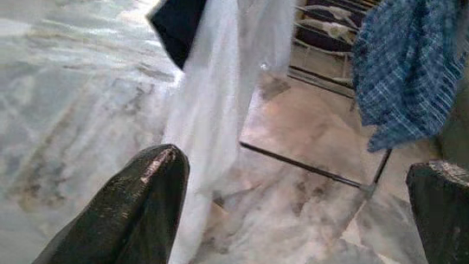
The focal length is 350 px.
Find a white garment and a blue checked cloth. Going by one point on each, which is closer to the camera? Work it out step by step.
White garment: pixel (229, 68), depth: about 50.8 cm
Blue checked cloth: pixel (407, 51), depth: about 58.9 cm
Comparison: 50.8 < 58.9
Answer: white garment
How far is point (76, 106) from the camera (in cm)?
124.5
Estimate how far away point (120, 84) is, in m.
1.410
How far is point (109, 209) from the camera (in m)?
0.065
